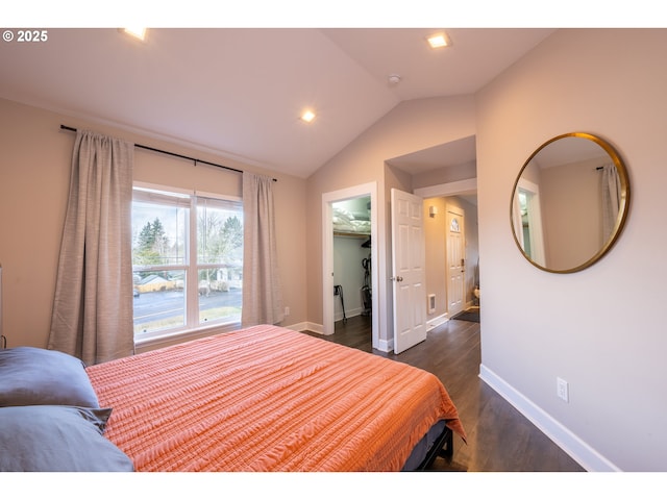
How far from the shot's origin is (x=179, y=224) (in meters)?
2.99

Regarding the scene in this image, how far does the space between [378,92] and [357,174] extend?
995 millimetres

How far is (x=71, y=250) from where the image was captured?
221cm

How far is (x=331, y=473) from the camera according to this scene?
2.61 ft

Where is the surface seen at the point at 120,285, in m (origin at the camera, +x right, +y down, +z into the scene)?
(-1.97, 0.33, 2.40)

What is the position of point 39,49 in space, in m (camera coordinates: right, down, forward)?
(-2.04, -1.39, 1.80)

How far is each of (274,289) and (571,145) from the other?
325 centimetres

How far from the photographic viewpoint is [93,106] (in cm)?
226

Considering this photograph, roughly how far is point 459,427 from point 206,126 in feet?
11.0

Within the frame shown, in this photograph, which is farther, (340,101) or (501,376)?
(340,101)

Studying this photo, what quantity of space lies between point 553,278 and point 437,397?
3.83 feet

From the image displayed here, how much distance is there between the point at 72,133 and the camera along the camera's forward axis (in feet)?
7.50

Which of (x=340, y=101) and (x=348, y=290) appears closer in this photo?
(x=340, y=101)

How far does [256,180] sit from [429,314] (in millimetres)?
3312

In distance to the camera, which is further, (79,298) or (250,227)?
(250,227)

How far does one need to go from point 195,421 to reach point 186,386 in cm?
32

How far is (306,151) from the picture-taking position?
3574mm

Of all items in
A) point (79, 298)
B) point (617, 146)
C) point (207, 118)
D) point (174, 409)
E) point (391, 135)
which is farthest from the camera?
point (391, 135)

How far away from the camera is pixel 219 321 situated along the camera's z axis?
326cm

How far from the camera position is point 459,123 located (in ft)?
8.82

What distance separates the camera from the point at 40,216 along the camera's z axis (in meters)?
2.13

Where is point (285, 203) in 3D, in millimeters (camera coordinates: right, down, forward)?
(-733, -702, 3926)

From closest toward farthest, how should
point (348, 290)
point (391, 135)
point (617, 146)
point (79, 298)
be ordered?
1. point (617, 146)
2. point (79, 298)
3. point (391, 135)
4. point (348, 290)
